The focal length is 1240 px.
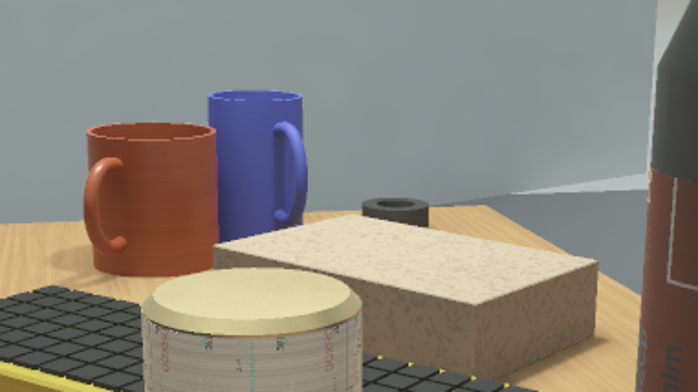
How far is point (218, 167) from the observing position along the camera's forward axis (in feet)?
3.105

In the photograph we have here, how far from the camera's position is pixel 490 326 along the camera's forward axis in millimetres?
653

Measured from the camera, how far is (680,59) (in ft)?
1.389

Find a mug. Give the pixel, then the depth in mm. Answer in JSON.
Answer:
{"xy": [151, 198], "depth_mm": 866}

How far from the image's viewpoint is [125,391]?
23.83 inches

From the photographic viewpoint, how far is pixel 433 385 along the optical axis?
607 millimetres

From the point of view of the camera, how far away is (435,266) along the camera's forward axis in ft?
2.353

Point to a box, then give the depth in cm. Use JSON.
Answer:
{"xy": [438, 290], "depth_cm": 66.6}
